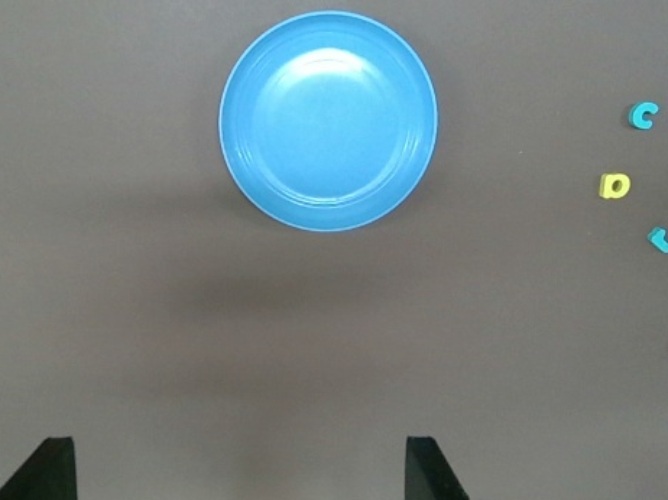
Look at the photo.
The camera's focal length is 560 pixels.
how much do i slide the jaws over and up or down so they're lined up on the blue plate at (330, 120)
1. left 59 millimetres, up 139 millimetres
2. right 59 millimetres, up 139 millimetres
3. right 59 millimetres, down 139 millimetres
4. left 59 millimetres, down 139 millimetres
2
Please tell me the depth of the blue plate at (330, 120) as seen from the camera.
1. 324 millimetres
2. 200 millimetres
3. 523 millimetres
3
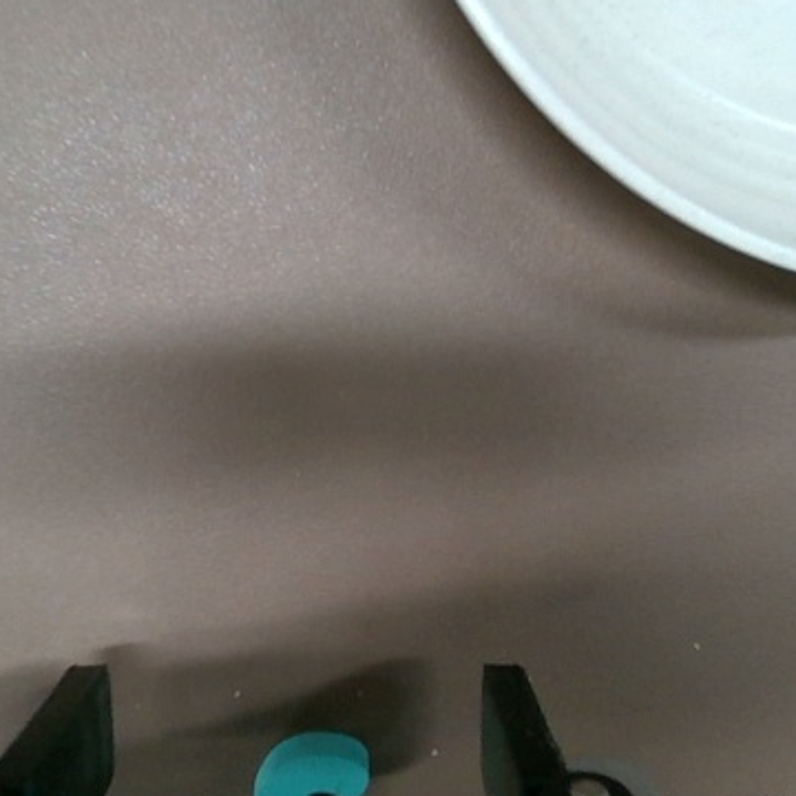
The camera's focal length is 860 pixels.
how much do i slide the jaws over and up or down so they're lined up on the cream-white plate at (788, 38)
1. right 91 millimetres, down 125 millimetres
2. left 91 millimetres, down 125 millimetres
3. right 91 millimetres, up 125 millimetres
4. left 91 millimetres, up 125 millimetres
3
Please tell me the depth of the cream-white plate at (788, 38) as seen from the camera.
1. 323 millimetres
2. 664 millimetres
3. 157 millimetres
3
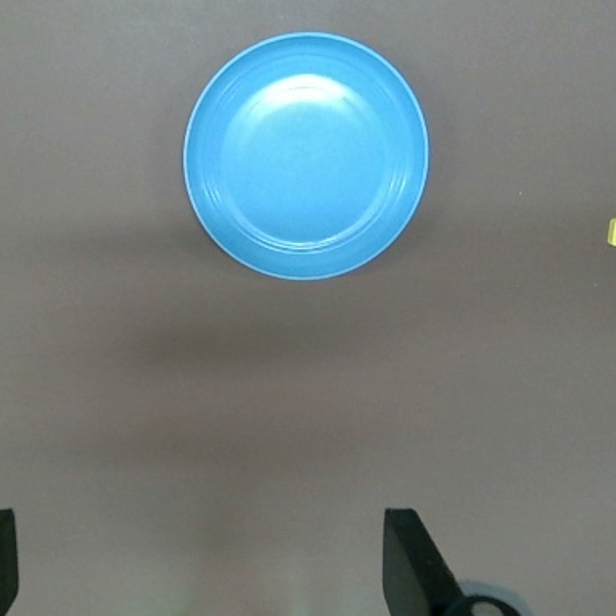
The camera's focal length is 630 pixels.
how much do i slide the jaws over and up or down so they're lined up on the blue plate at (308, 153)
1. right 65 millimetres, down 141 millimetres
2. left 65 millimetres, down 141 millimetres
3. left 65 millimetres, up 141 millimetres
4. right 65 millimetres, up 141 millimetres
4
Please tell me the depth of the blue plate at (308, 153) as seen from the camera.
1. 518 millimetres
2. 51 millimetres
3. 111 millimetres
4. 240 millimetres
1
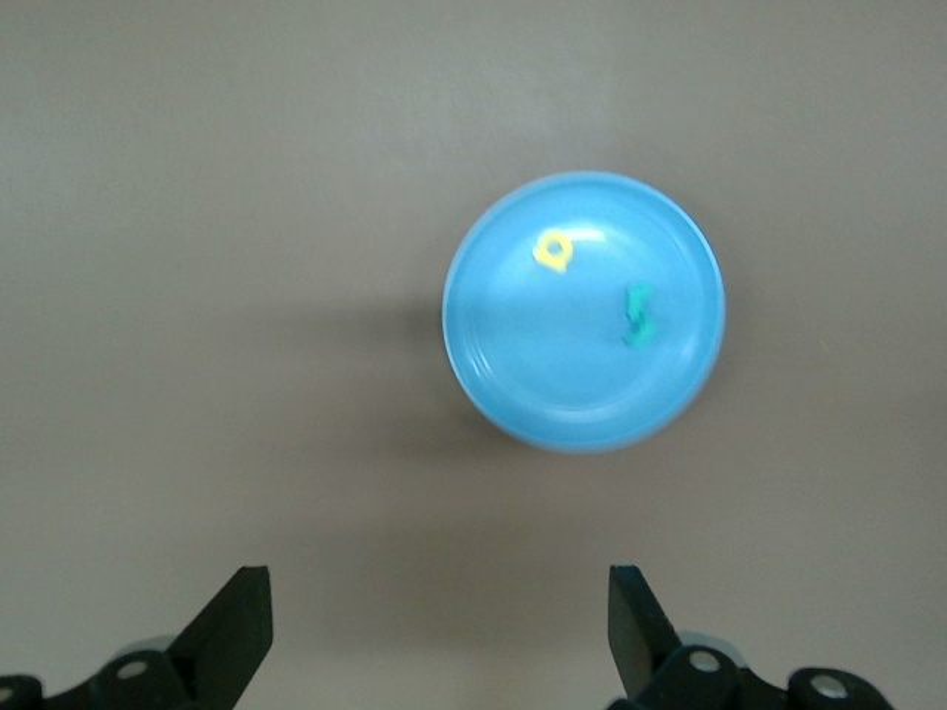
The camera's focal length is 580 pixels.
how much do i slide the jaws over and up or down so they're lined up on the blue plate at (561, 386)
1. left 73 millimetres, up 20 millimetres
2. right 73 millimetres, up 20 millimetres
2
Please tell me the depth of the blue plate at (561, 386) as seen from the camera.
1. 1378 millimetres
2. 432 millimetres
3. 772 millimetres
2
